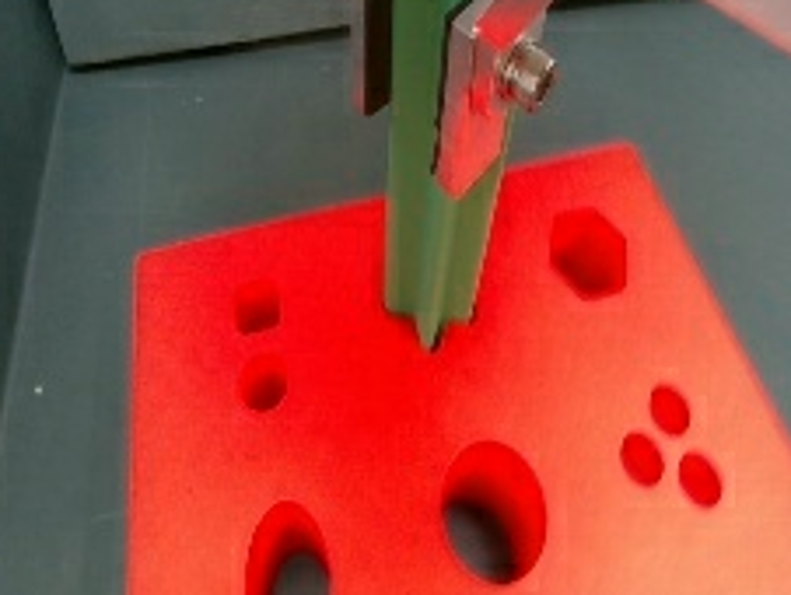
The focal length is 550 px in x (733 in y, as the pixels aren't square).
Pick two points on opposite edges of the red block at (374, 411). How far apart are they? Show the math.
Actual size ≈ 23.9 cm
Edges: (134, 411), (771, 411)
Size in the image = 771 − 134 = 637 px
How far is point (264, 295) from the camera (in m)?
0.23
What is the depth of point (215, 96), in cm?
35.1
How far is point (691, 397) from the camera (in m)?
0.21
